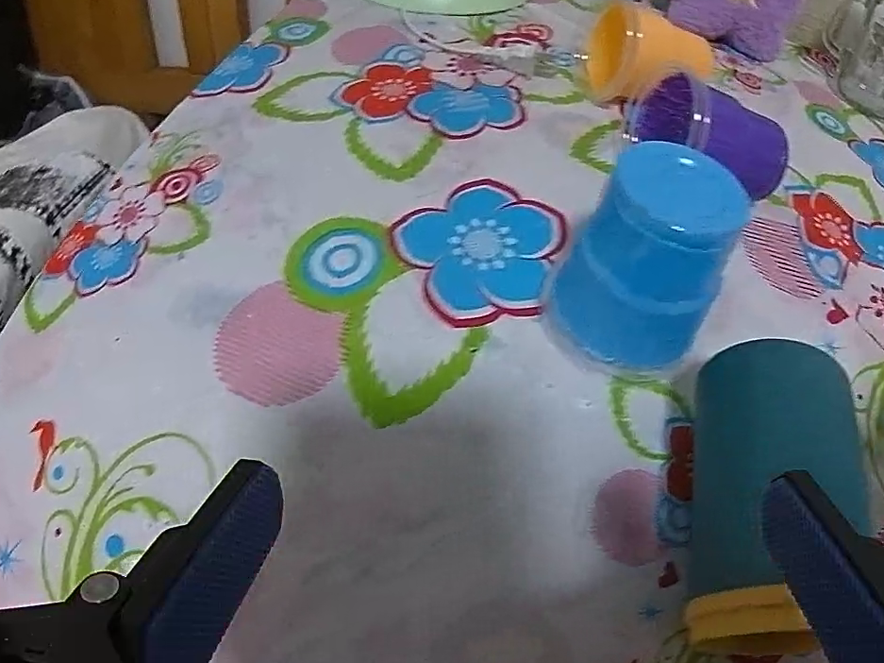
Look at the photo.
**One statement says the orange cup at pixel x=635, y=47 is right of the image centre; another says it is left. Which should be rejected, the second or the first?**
the second

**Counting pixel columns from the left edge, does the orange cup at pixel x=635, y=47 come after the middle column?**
yes

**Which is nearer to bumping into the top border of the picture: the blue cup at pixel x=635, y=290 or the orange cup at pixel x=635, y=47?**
the orange cup

